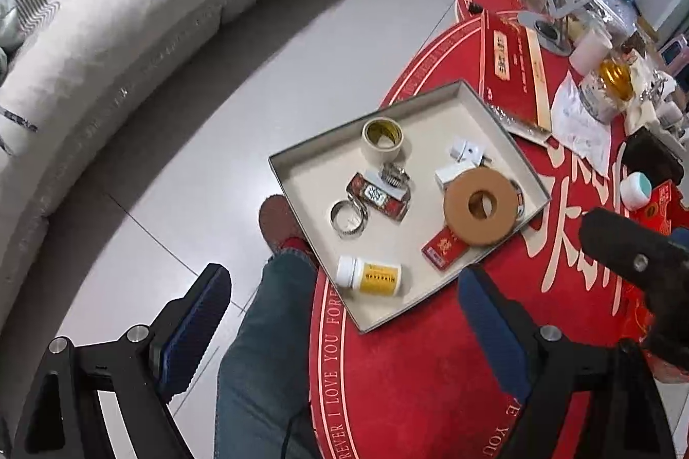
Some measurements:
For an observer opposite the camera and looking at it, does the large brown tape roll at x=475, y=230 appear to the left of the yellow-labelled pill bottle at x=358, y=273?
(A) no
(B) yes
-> (B) yes
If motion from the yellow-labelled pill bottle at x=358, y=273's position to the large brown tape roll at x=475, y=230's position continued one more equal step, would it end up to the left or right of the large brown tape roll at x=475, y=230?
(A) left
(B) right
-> (B) right
